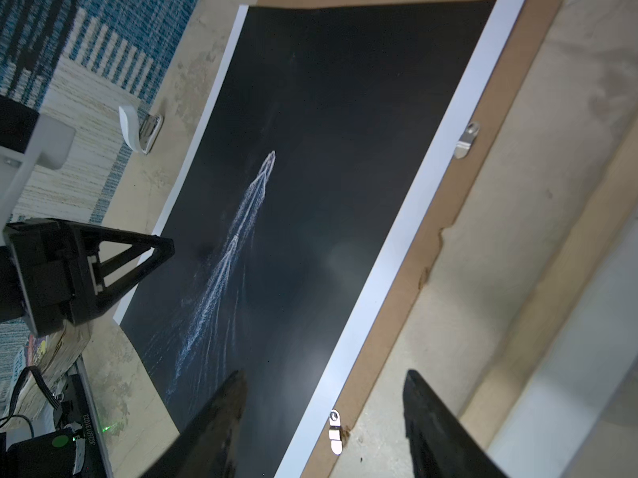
[request] Along the viewing direction, how far away is the point at (522, 210), in millimeters? Digits only.
[reply] 144
[request] Any idea how far the point at (108, 163) is from the brown hardboard backing at (484, 120), in millimeters? Digits only.
[reply] 603
[request] What margin of depth does the point at (52, 447) have over the point at (440, 349), in millimeters? Digits only.
[reply] 176
[request] Is distance camera to the point at (9, 115) smaller than 80 millimeters?
[reply] No
[request] is the camera less than 400 millimeters away from the brown hardboard backing at (484, 120)
[reply] Yes
[request] Find the distance between the point at (208, 426) and the camera. In millimeters, please. Digits only.
[reply] 70
[request] Depth comparison between the point at (108, 163) and the point at (199, 210): which is farther?
[reply] point at (108, 163)
[request] how far away is the point at (440, 349) from the point at (52, 447)
In millimeters, please. Digits only.
[reply] 463
